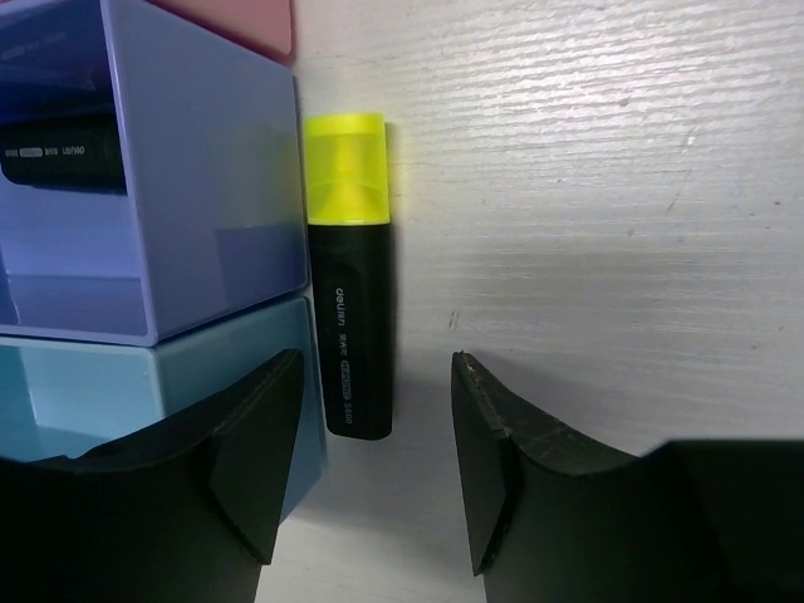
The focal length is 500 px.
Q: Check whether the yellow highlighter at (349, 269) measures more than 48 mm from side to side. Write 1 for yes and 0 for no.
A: 0
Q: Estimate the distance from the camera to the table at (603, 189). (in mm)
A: Approx. 137 mm.
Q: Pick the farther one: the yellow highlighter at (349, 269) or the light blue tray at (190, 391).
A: The yellow highlighter.
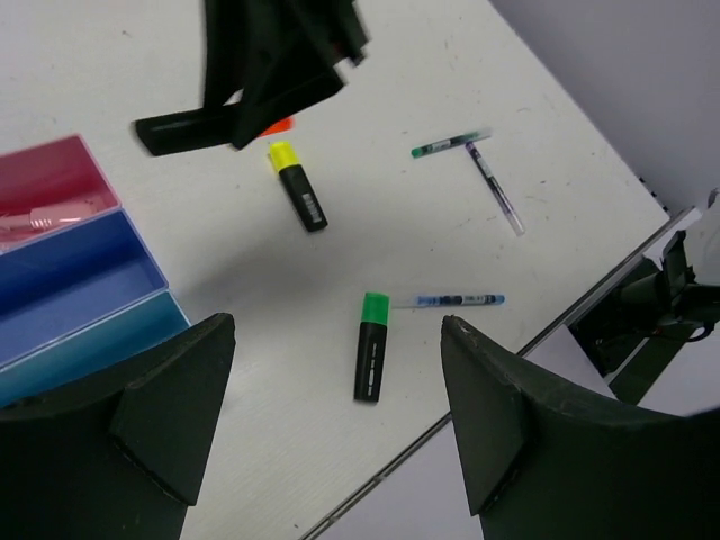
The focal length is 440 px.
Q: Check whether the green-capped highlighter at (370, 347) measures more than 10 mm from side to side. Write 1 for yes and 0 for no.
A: 1
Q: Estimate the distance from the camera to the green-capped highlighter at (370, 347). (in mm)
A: Approx. 419 mm.
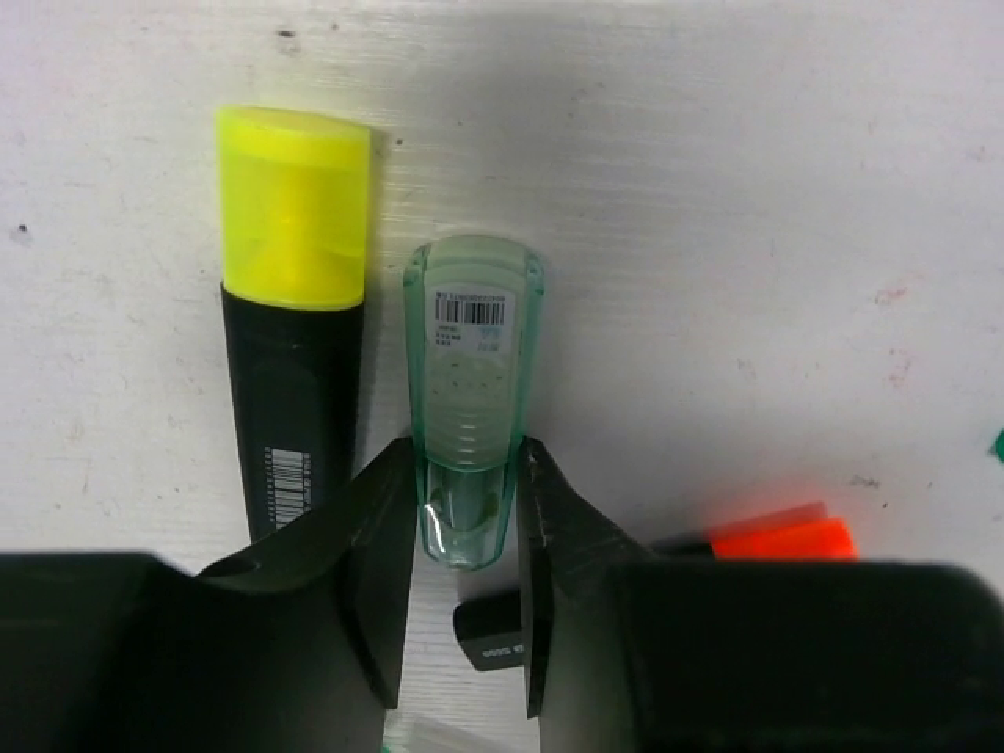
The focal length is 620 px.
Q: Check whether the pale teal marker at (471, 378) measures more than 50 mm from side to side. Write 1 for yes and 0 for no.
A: 0
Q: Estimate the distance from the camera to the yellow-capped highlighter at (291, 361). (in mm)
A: Approx. 119 mm.
